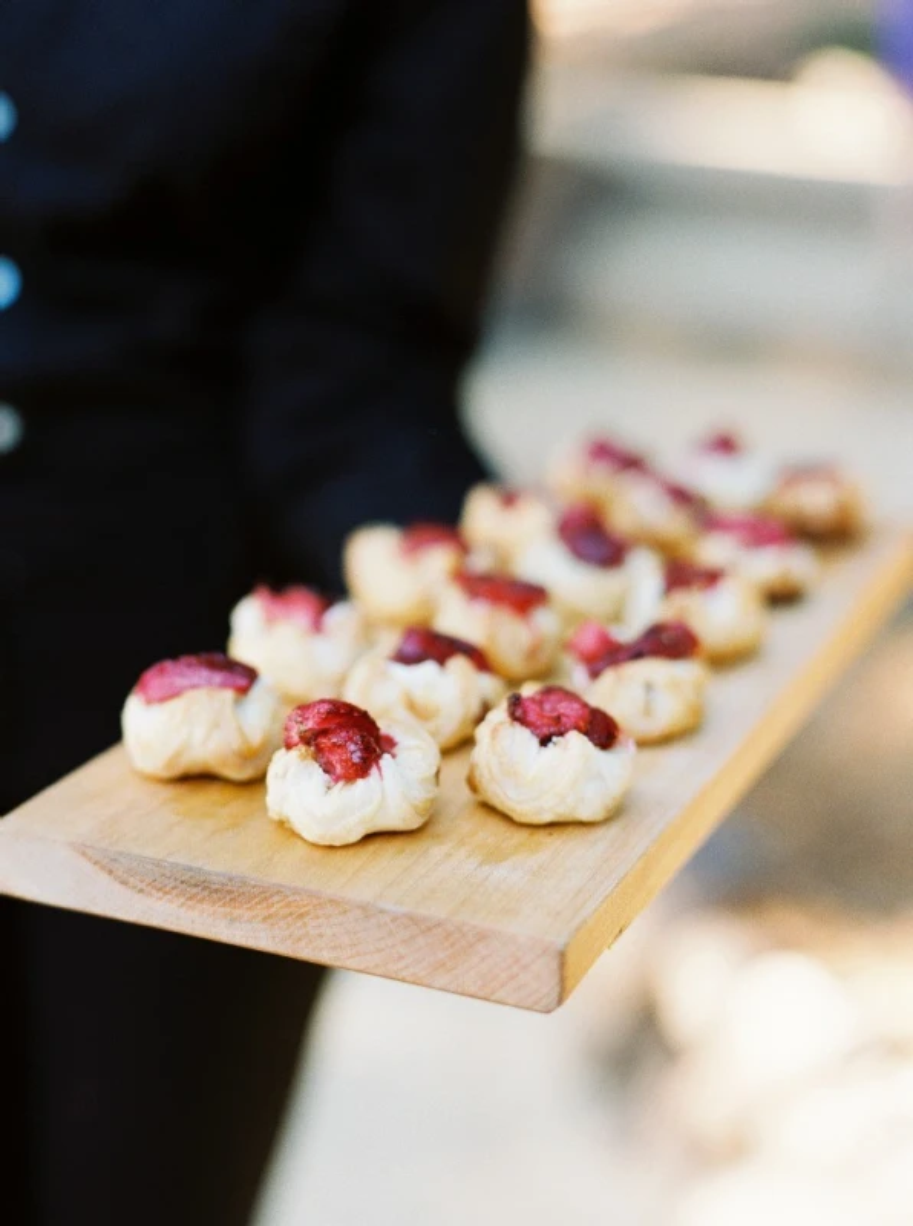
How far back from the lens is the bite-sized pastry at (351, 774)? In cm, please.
About 56.2 centimeters.
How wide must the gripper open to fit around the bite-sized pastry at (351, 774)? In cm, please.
About 4.1 centimeters.
